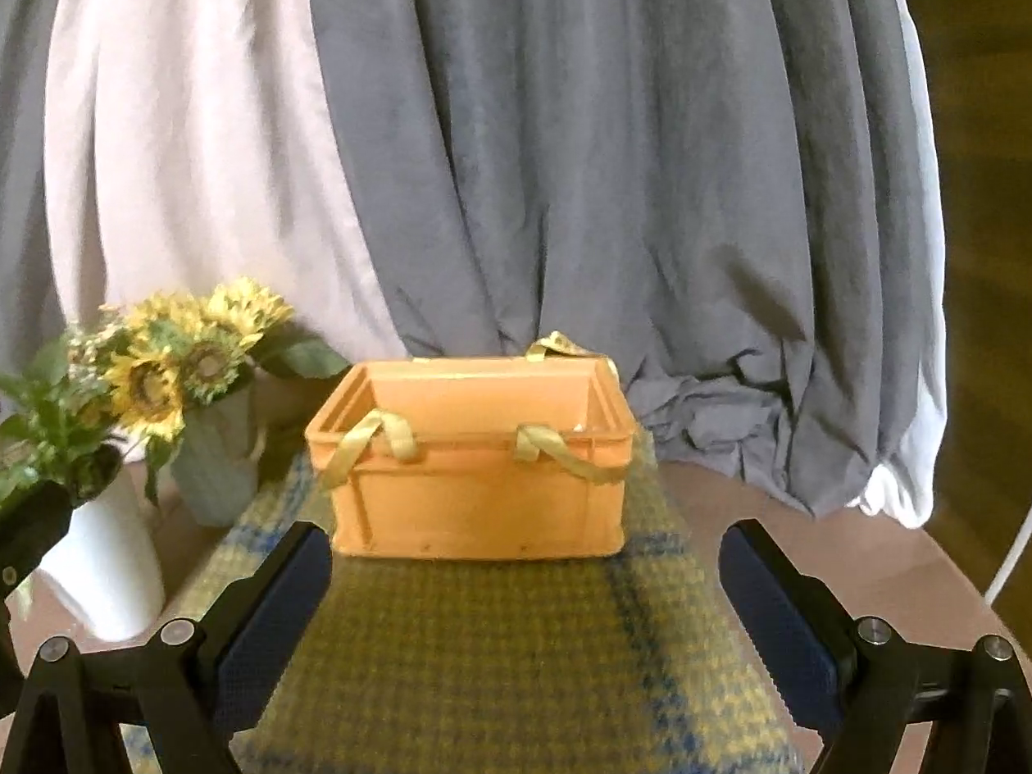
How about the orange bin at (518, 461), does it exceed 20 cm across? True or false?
True.
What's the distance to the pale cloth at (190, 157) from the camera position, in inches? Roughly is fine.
19 in.
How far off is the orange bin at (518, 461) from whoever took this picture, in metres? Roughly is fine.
0.41 m.
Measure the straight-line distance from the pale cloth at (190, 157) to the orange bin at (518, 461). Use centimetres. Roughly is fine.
53 cm.
